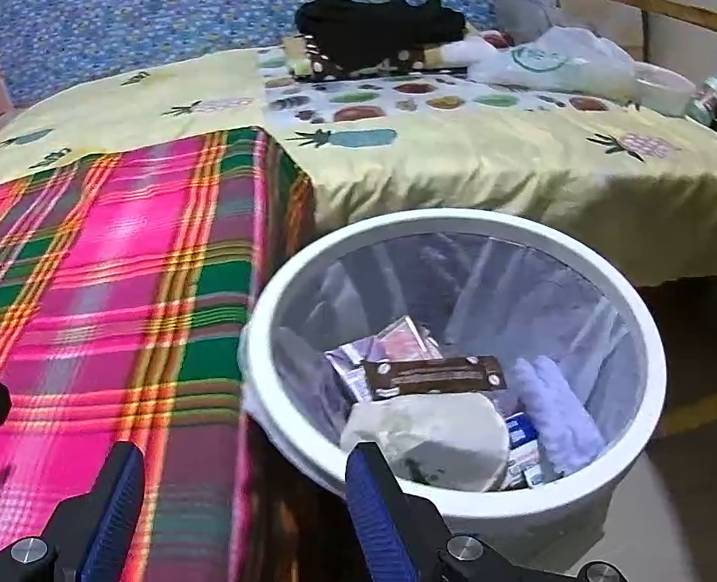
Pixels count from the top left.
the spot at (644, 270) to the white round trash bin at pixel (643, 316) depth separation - 41.7 cm
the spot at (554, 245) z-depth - 33.1 cm
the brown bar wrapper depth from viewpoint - 29.1 cm
